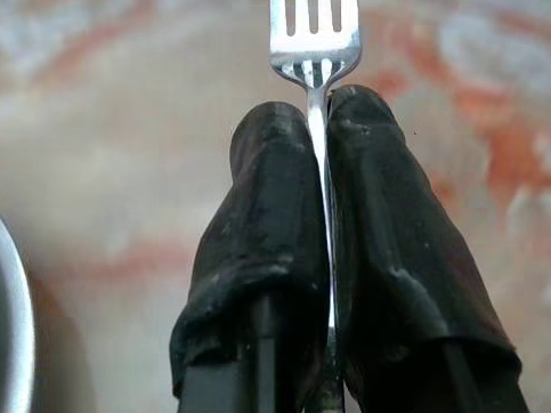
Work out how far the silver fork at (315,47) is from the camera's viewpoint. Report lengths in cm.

roughly 10.8 cm

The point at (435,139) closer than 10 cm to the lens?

nope

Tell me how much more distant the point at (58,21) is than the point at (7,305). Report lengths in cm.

roughly 12.6 cm

